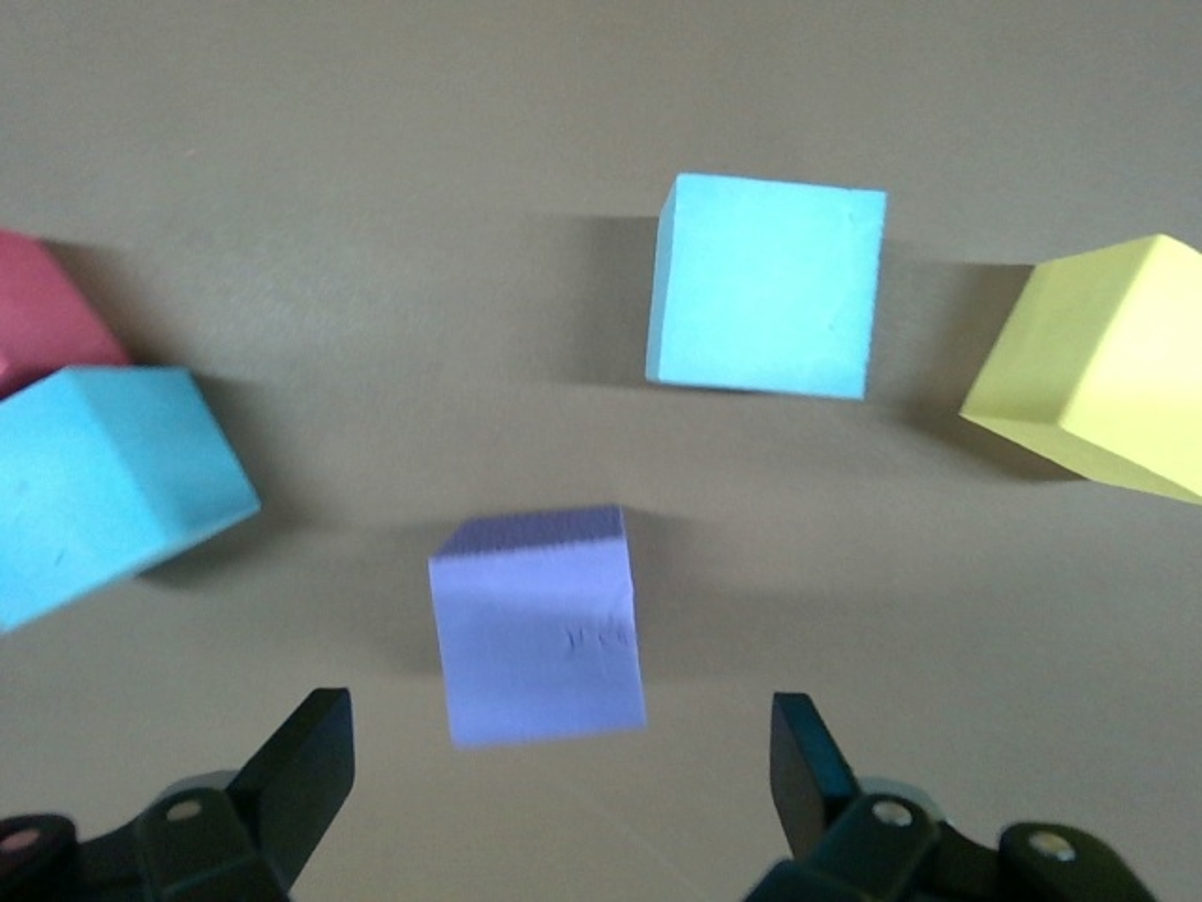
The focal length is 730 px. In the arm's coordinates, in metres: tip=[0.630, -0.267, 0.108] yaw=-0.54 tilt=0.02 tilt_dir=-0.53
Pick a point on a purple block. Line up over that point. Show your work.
Purple block: pixel (539, 626)
Where the gripper would land: (568, 650)
Offset right in the image ≈ -0.008 m
Offset up in the image ≈ 0.008 m
Image right, in the arm's axes = (cos(yaw), sin(yaw)) = (cos(-0.54), sin(-0.54)) = (0.858, -0.514)
Image up, in the arm's axes = (-sin(yaw), cos(yaw)) = (0.514, 0.858)
Move = offset right · image right + offset up · image up = -0.008 · (0.858, -0.514) + 0.008 · (0.514, 0.858) = (-0.003, 0.011) m
Goal = tip + move = (0.630, -0.267) + (-0.003, 0.011) = (0.627, -0.256) m
Length of the move = √((-0.003)² + 0.011²) = 0.011 m
Already lined up (within 0.02 m)? 0.011 < 0.02, so yes
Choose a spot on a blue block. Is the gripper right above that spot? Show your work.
Blue block: pixel (94, 489)
Where the gripper would land: (568, 650)
Offset right in the image ≈ -0.139 m
Offset up in the image ≈ 0.052 m
Image right, in the arm's axes = (cos(yaw), sin(yaw)) = (cos(-0.54), sin(-0.54)) = (0.858, -0.514)
Image up, in the arm's axes = (-sin(yaw), cos(yaw)) = (0.514, 0.858)
Move = offset right · image right + offset up · image up = -0.139 · (0.858, -0.514) + 0.052 · (0.514, 0.858) = (-0.093, 0.116) m
Goal = tip + move = (0.630, -0.267) + (-0.093, 0.116) = (0.537, -0.151) m
Length of the move = √((-0.093)² + 0.116²) = 0.149 m
Lined up (within 0.02 m)? 0.149 ≥ 0.02, so no
